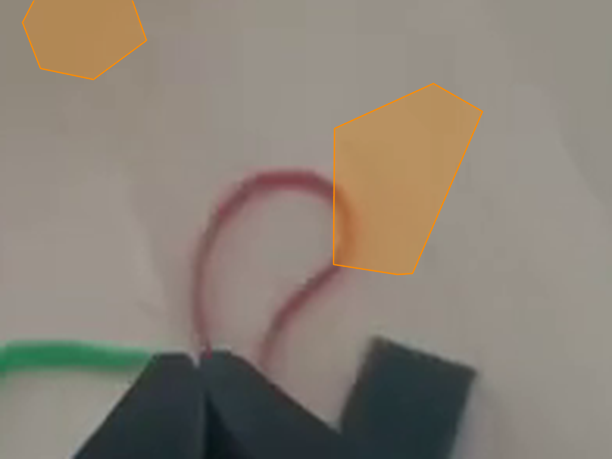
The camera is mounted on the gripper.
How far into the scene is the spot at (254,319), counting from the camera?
About 7.9 in.
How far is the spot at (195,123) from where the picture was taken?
About 8.9 in.
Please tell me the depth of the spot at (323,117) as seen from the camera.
About 9.0 in.
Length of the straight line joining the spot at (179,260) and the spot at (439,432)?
About 2.4 in.
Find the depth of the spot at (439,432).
About 7.2 in.
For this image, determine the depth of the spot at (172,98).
About 9.0 in.
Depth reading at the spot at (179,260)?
About 8.1 in.
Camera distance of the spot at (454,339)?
About 8.0 in.
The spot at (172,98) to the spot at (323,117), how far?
About 1.3 in.
